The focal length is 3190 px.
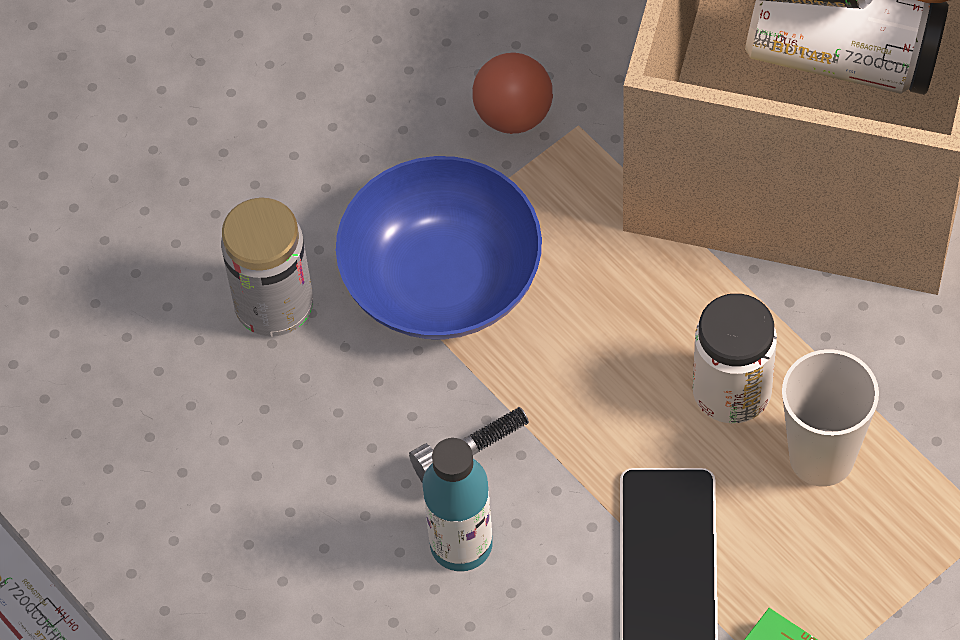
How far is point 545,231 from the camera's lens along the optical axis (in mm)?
2609

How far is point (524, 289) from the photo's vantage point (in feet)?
8.30

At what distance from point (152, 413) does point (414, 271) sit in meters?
0.24

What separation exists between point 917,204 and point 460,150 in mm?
406

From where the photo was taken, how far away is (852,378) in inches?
95.94

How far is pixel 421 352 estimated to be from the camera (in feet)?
8.40

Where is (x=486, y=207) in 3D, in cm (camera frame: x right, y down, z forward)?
(0.5, -9.2, 260.1)

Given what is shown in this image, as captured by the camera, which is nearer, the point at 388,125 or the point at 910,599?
the point at 910,599

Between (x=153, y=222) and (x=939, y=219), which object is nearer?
(x=939, y=219)

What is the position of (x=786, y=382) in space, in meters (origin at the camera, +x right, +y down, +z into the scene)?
(0.231, 0.047, 2.410)

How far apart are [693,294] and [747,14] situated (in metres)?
0.27

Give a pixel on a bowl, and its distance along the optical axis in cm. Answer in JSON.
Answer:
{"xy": [439, 247], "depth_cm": 260.1}

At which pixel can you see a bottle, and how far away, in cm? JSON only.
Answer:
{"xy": [457, 507], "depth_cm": 237.1}

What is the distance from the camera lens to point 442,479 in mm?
2355

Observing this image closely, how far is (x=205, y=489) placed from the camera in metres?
2.51

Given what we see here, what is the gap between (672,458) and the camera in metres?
2.51

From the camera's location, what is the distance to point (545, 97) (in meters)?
2.62

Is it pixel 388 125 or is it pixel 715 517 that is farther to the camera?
pixel 388 125

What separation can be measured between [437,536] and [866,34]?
0.53 metres
